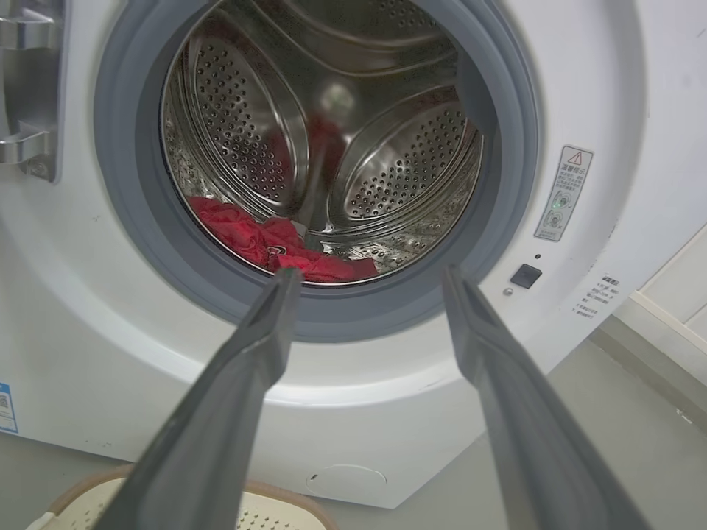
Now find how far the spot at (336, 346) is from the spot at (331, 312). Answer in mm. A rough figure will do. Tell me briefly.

It comes to 38 mm.

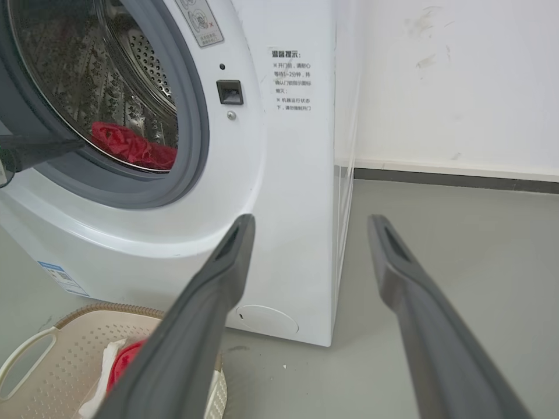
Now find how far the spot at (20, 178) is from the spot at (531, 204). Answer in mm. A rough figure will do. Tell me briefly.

It comes to 1208 mm.

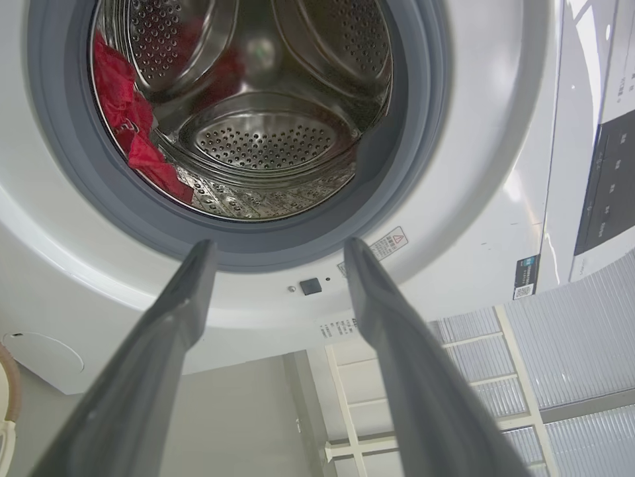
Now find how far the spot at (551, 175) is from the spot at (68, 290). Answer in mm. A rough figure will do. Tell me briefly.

It comes to 518 mm.

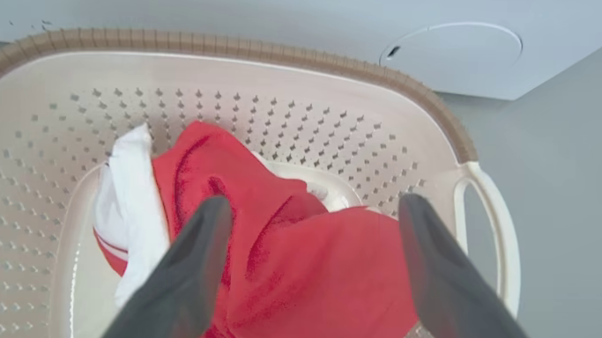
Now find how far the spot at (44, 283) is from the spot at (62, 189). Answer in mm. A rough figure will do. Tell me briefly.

It comes to 74 mm.

